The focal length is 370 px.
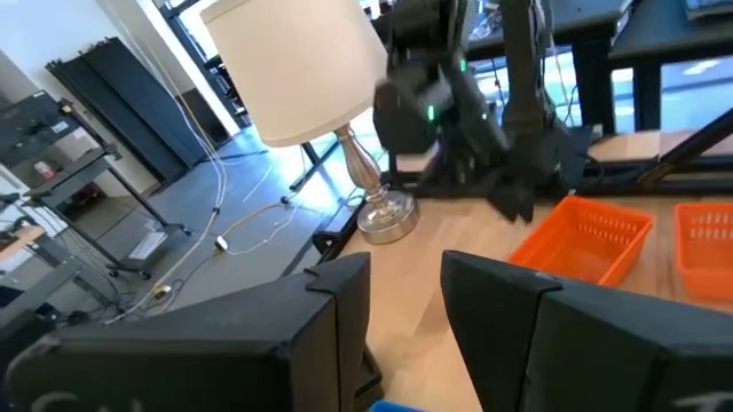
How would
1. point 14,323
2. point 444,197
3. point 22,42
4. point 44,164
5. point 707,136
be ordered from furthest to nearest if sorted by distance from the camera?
point 22,42, point 44,164, point 14,323, point 444,197, point 707,136

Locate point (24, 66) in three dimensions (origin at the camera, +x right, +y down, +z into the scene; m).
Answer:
(-3.307, -1.365, 3.521)

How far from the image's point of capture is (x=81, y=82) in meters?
3.885

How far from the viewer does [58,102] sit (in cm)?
267.0

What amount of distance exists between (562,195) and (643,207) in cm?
11.6

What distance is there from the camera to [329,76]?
1.887ft

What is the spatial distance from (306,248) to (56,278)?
1.635 m

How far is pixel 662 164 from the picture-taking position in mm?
568

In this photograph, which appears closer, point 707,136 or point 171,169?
point 707,136

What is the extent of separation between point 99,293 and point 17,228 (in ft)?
2.258

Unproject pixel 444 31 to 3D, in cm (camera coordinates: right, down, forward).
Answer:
(7.2, -17.1, 35.5)

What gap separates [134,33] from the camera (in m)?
4.232

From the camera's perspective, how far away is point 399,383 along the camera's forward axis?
51.9 cm

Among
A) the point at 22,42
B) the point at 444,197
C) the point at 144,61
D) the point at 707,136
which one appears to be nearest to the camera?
the point at 707,136

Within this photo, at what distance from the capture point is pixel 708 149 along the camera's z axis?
0.532 metres

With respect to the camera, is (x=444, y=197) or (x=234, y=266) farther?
(x=234, y=266)

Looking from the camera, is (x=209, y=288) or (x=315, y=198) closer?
(x=209, y=288)

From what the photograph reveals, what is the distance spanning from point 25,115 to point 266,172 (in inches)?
73.77

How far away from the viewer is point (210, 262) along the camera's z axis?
2.808 metres

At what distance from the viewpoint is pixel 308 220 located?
2724 mm

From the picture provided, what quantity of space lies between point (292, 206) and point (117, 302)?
153.4cm

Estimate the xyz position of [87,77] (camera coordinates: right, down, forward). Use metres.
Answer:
(-3.023, -1.415, 3.927)

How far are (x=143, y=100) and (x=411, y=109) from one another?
16.413ft
